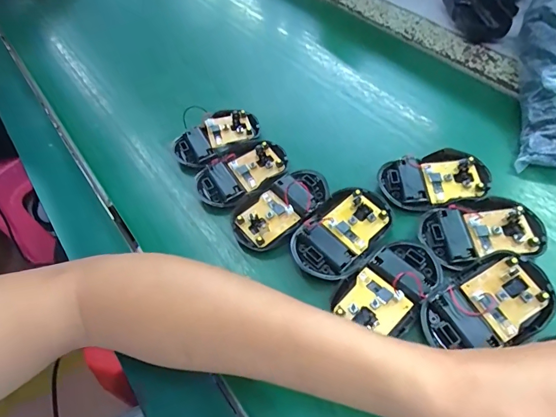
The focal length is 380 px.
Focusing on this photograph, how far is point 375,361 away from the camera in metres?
0.177

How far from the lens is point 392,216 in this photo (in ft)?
1.083

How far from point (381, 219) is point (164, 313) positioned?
194 mm

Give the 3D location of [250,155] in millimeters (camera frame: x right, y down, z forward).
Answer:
(-28, -55, 395)

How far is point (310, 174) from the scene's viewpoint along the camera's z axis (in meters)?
0.362

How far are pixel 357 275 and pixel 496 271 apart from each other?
0.102 metres

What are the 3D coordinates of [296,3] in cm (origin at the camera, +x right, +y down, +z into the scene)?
(2.8, -31.3, 57.9)

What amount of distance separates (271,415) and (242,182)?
20.5cm

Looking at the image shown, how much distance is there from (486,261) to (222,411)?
0.729ft

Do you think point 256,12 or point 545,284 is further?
point 256,12

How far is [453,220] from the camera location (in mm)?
316

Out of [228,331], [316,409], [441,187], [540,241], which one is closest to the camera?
[228,331]

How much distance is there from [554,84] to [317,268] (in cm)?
27.9

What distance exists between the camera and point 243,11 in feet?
1.910

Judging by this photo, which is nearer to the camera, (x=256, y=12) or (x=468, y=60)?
(x=468, y=60)

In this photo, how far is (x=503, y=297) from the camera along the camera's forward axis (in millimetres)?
271

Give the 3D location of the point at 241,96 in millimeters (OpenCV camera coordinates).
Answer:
(-81, -253, 858)

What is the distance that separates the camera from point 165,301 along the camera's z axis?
0.767ft

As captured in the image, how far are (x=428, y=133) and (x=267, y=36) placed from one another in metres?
0.365

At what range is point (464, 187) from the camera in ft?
1.117

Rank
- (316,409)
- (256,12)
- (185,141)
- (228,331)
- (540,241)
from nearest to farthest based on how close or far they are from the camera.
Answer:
(228,331), (316,409), (540,241), (185,141), (256,12)

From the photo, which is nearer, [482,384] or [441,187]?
[482,384]

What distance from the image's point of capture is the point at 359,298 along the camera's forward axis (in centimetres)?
29.6
